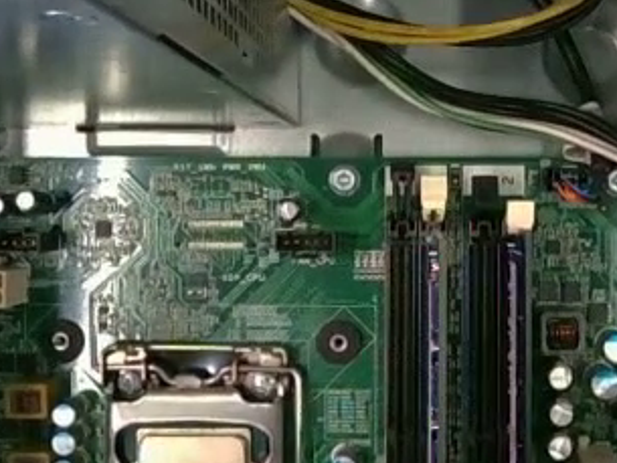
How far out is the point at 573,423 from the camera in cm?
20.1

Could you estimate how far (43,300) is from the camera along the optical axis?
0.736 ft

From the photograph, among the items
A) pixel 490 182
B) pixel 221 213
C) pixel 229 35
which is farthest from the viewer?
pixel 221 213

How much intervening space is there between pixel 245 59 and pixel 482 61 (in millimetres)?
85

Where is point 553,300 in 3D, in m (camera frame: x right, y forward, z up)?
(0.064, 0.205, -0.018)

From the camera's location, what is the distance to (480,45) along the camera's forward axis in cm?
18.7

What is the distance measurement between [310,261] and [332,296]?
0.011 metres

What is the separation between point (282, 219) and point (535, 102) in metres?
0.074

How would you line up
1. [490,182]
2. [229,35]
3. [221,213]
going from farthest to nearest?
[221,213] > [490,182] > [229,35]

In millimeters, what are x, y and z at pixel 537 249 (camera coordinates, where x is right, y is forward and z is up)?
(60, 207, -5)

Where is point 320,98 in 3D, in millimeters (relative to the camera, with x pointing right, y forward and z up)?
(4, 223, 37)

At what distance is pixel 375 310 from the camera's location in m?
0.213

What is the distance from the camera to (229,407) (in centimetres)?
21.4

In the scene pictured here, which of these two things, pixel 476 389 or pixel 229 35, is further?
pixel 476 389

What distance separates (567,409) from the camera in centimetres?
19.7

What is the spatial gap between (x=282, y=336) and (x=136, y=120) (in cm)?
6.9

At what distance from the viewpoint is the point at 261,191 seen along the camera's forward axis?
21.7cm

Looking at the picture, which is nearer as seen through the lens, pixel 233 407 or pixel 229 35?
pixel 229 35

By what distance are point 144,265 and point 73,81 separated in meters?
0.087

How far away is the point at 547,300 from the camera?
0.673ft

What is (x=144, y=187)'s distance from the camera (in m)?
0.221

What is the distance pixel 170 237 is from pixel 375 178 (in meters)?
0.057
